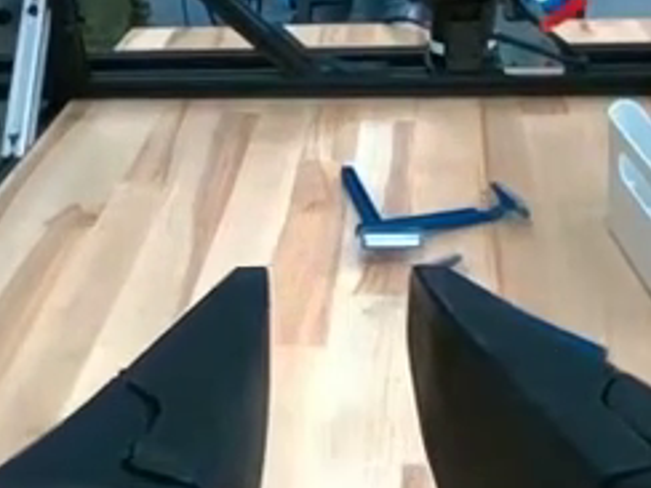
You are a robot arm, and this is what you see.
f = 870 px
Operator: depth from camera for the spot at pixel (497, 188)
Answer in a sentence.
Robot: From where the picture was taken, the spot at pixel (497, 188) is about 61.1 cm away.
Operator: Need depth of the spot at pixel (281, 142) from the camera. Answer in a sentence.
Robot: The distance from the camera to the spot at pixel (281, 142) is 70.0 cm.
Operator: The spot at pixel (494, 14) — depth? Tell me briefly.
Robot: The depth of the spot at pixel (494, 14) is 74.2 cm.
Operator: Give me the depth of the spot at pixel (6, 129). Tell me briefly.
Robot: The spot at pixel (6, 129) sits 70.5 cm from the camera.
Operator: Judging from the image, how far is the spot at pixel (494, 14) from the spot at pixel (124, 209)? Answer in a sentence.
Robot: Taking depth into account, the spot at pixel (494, 14) and the spot at pixel (124, 209) are 35.8 cm apart.
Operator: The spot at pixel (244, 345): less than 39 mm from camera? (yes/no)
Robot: no
